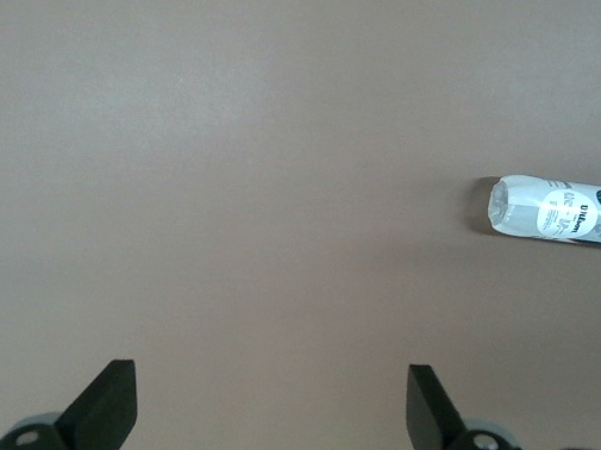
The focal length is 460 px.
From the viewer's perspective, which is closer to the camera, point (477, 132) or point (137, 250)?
point (477, 132)

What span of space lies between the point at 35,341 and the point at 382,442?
0.536 metres

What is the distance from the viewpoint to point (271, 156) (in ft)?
2.012

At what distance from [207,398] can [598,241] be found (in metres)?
0.567

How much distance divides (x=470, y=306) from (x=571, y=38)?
370mm

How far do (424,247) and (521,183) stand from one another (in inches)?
5.80

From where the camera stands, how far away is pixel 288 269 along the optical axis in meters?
0.643

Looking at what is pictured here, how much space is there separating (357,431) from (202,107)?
1.687ft

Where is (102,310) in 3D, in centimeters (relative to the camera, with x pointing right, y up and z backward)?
(-28.5, -12.3, -66.6)

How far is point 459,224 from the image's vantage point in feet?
2.038

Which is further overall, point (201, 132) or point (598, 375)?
point (598, 375)

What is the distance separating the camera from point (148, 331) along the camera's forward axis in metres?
0.670

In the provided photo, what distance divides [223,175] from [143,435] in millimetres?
417

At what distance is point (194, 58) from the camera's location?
0.592 meters

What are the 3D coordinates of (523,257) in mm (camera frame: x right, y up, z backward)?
(304, -45, -627)

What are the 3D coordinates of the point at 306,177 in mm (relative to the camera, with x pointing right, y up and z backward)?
(8, 63, -617)

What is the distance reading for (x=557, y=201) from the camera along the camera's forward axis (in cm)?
53.9

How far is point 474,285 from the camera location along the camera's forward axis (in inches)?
25.06

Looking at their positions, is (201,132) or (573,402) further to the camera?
(573,402)

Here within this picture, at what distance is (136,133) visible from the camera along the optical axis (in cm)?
61.4

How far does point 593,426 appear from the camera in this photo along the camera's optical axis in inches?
26.34
